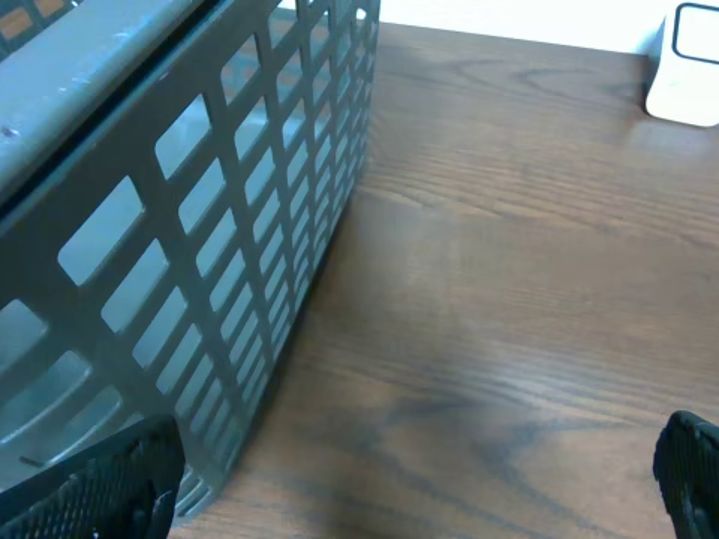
The camera sees pixel x=89, y=470 at a depth of 7.3 cm.
Between pixel x=713, y=443 and pixel x=694, y=159, the one lying at greater depth is pixel x=694, y=159.
Checking pixel x=255, y=297 against pixel x=441, y=306, the one with less depth is pixel x=255, y=297.
The distance between the lens and pixel x=550, y=204 is 44.0 cm.
